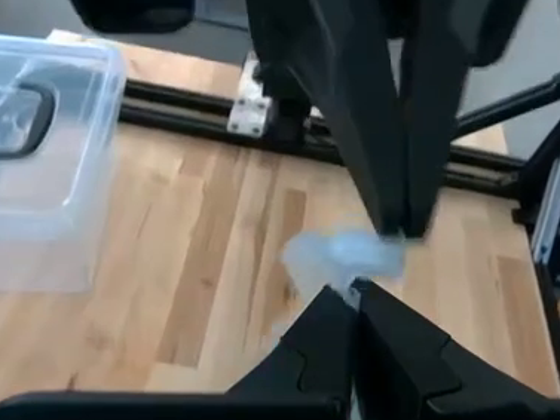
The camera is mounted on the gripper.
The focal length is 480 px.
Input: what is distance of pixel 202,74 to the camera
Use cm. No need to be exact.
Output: It's 78cm away.
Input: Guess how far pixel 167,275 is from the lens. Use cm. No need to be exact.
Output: That's 56cm.
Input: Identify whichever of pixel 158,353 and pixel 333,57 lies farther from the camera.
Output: Pixel 158,353 lies farther out.
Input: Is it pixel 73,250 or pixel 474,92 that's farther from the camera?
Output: Pixel 474,92 is further away.
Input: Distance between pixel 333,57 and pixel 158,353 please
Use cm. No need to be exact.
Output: That's roughly 46cm.
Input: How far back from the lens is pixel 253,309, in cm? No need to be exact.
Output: Close to 55cm.
